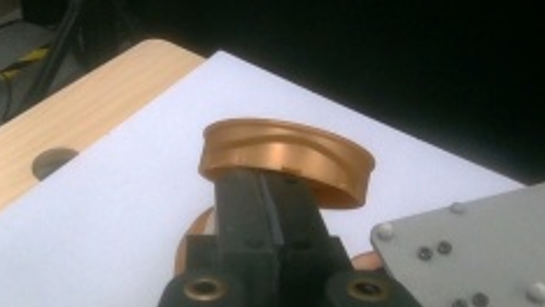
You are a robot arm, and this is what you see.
**Give the depth of pixel (406, 233) relative to the camera. Measure in cm. Digits only.**
18.5

**Give the depth of pixel (504, 108) relative to the camera. Measure in cm. Digits only.**
79.1

**Give the depth of pixel (476, 5) relative to the camera. Measure in cm. Digits only.**
73.9

**Give the depth of pixel (194, 126) relative to the camera. Measure in cm. Digits only.**
50.9

**Give the depth of pixel (96, 203) relative to the camera. Measure in cm. Digits only.**
41.1

**Give the depth of pixel (89, 129) relative to the camera. Measure in cm. Digits only.**
50.3

**Give me the range from the camera to pixel (91, 140). Measure in cm. Digits only.**
49.0

